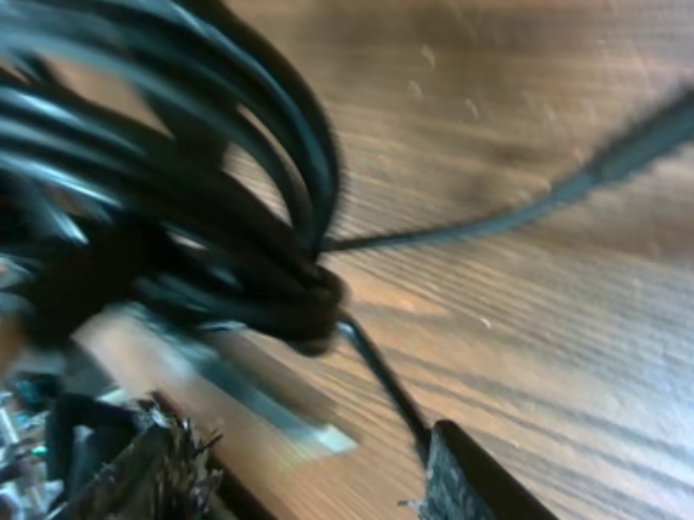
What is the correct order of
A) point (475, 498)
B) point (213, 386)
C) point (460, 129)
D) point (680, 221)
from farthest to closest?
point (213, 386)
point (460, 129)
point (680, 221)
point (475, 498)

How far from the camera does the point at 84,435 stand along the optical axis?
72.17 inches

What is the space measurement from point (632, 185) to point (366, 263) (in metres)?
0.101

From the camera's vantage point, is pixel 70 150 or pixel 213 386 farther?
pixel 213 386

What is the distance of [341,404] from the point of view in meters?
0.257

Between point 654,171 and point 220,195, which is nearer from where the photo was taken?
point 220,195

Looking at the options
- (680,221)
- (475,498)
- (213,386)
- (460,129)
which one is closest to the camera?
(475,498)

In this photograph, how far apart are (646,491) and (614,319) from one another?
0.049 meters

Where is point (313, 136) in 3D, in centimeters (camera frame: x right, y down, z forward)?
(-0.5, -1.9, 8.7)

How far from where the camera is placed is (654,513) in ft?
0.506

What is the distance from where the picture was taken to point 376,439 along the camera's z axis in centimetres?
24.5

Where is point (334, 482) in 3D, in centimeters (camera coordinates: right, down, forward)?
(-0.7, 11.2, 28.7)

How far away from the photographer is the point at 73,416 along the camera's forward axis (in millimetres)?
1895

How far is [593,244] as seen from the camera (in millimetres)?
142

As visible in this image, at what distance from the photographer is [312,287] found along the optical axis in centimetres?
10.1

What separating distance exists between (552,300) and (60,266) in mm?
125

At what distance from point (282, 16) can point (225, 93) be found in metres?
0.138

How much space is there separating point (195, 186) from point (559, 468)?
14.5 centimetres

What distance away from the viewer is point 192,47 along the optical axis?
0.076 m

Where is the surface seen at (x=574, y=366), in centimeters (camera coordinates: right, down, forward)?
(6.2, 2.9, 15.7)

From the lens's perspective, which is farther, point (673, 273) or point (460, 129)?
point (460, 129)

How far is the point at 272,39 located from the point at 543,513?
0.626 ft

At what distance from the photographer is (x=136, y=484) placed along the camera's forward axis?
6.8 cm
